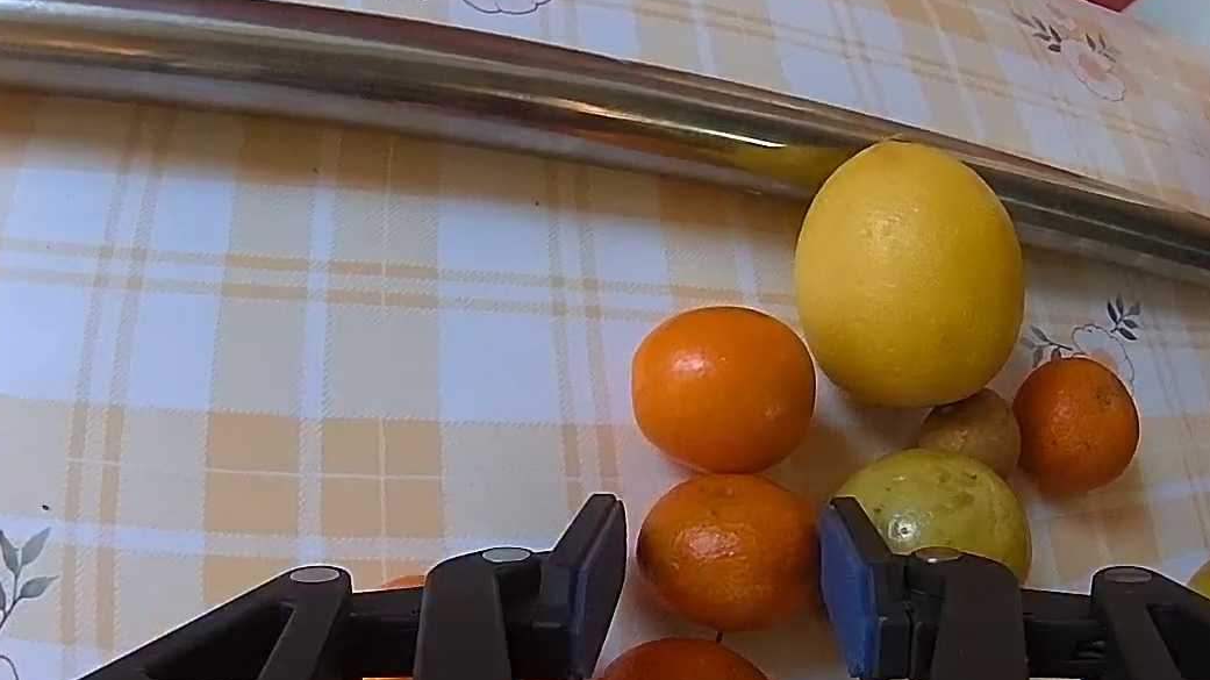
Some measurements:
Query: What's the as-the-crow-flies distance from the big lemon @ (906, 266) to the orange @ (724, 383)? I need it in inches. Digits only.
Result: 1.8
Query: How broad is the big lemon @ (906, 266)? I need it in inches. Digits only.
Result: 2.1
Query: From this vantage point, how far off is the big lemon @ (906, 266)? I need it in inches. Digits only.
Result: 7.2
